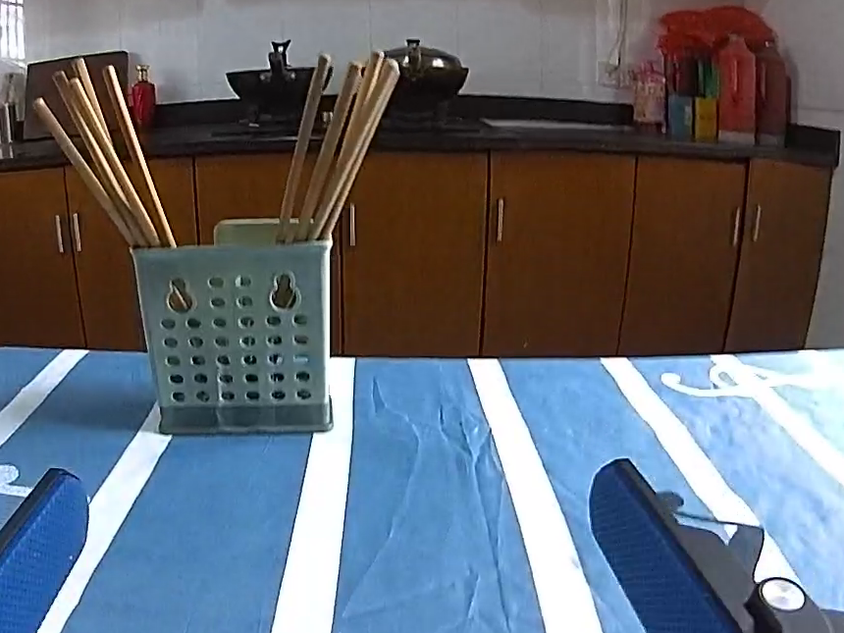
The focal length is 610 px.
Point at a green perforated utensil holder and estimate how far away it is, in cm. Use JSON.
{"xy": [235, 316], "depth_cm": 40.0}
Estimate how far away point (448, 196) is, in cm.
150.6
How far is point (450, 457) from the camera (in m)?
0.399
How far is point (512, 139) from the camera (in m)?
1.445
